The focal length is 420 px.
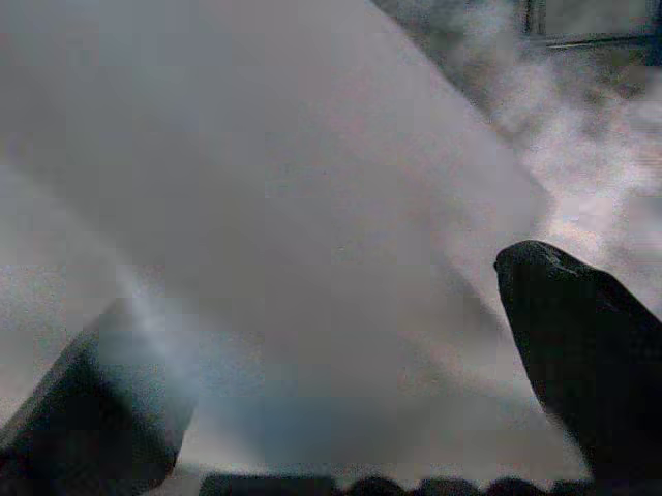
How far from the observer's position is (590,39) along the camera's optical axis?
0.893 m

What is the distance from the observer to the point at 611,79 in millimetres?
853

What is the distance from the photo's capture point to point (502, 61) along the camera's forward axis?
974 millimetres

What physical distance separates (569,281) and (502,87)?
3.240 feet

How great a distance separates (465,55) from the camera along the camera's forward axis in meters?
1.037

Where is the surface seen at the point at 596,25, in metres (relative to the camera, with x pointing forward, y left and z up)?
(0.925, -0.582, 0.485)

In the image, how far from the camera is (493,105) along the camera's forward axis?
0.918 meters

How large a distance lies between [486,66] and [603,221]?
47.6 centimetres

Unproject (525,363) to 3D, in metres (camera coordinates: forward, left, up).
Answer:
(0.087, -0.040, -0.025)

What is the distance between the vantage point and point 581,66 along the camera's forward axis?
2.911 feet

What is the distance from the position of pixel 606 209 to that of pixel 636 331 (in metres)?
0.799

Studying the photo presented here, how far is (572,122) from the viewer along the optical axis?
2.756 ft

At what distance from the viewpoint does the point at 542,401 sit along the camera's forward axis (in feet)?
0.258

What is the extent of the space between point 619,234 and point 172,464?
2.616 feet

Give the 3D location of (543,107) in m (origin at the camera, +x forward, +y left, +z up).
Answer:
(0.873, -0.441, 0.285)

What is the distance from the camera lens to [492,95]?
0.931 meters
